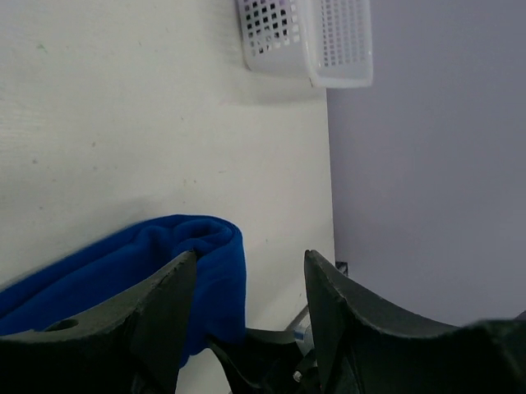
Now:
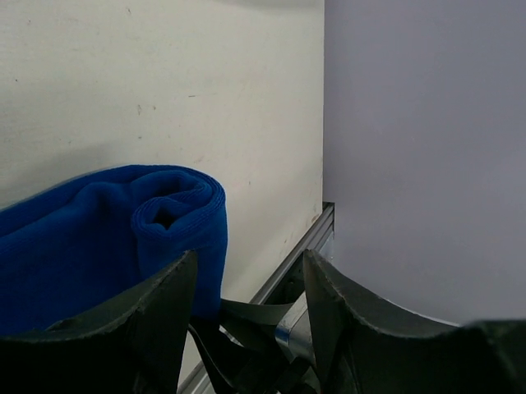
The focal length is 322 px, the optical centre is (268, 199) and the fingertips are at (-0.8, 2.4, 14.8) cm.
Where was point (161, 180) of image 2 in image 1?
[195, 226]
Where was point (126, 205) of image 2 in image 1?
[169, 244]
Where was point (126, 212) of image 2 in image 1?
[169, 249]
